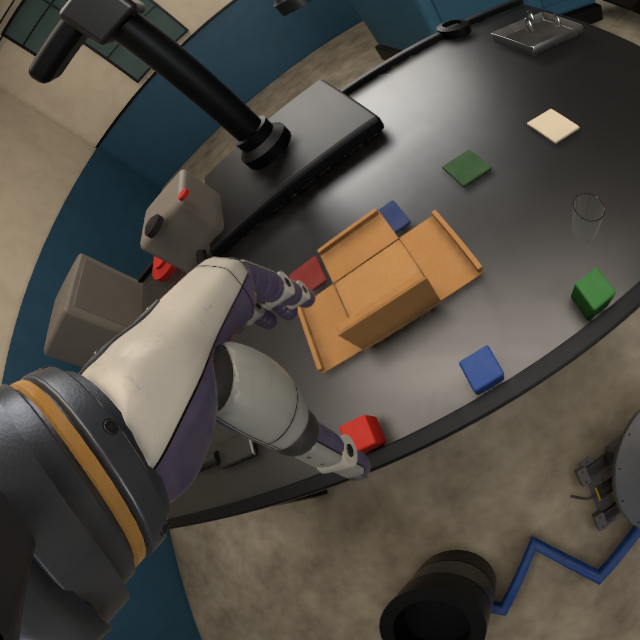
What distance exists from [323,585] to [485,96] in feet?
6.603

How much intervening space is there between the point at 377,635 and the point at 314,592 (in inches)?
15.75

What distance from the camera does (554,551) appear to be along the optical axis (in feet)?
2.347

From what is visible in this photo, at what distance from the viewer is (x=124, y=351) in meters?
0.073

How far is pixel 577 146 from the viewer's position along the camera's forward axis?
1.380 ft

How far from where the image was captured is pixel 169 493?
6.7 cm

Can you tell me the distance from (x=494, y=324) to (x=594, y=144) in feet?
1.511

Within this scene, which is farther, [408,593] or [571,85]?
[408,593]

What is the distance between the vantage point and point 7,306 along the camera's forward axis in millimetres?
1637

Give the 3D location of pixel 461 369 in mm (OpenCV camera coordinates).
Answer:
(219, 76, 453)

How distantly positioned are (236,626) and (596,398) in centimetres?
235.0

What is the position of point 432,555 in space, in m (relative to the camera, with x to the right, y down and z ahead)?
(0.469, 0.982, 1.010)

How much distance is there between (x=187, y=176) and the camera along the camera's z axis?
0.857 meters

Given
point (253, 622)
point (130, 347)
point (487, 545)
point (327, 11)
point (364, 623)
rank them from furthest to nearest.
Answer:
point (327, 11) > point (253, 622) > point (364, 623) > point (487, 545) > point (130, 347)

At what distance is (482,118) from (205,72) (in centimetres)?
71.8

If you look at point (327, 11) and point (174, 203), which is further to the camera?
point (327, 11)

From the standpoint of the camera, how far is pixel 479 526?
962mm

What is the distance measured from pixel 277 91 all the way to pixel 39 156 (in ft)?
10.449

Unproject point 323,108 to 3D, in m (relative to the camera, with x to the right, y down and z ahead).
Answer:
(0.011, -0.664, 0.844)

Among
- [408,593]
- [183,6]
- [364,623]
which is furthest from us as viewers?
[183,6]

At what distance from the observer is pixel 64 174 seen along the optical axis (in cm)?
271.7

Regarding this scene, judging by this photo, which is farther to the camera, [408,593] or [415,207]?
[408,593]

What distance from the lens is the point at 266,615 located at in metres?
1.252
